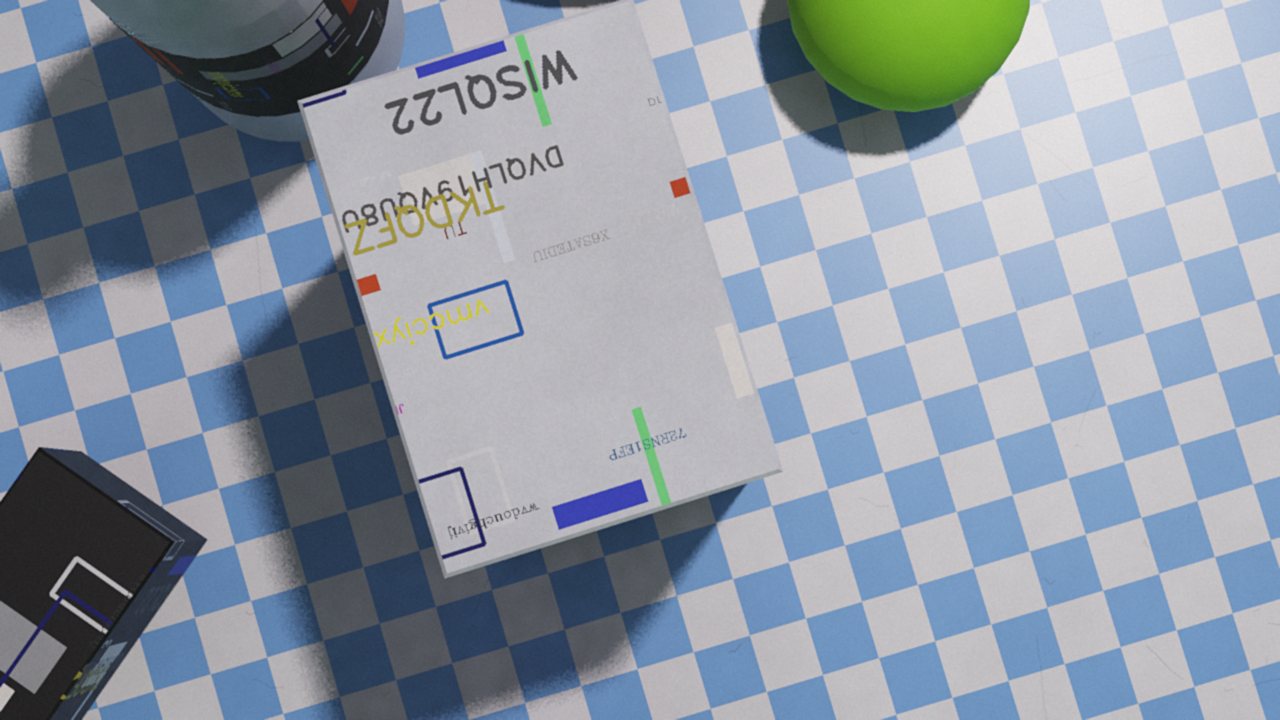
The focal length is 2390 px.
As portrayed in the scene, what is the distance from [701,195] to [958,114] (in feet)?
0.230

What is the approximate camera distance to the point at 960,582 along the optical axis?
613 millimetres

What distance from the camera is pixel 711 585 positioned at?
24.14 inches

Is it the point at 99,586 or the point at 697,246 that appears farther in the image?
the point at 99,586

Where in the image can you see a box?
(539, 287)

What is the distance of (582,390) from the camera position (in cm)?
45.6

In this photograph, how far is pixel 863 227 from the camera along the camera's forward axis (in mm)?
619

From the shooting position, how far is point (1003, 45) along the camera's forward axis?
1.906ft

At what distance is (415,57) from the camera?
0.622 meters

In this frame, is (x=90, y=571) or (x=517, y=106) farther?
(x=90, y=571)

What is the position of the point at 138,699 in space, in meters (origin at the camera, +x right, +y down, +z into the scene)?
(-0.129, 0.087, 0.612)

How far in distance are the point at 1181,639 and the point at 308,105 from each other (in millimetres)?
281

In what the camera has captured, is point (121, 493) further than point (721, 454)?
Yes

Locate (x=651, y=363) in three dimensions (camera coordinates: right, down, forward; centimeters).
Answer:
(0.2, 0.1, 45.6)

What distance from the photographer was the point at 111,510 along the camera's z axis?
1.871 feet

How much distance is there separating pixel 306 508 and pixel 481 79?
0.189 metres

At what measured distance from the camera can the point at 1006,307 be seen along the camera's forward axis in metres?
0.617

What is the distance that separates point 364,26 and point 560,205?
0.120 metres
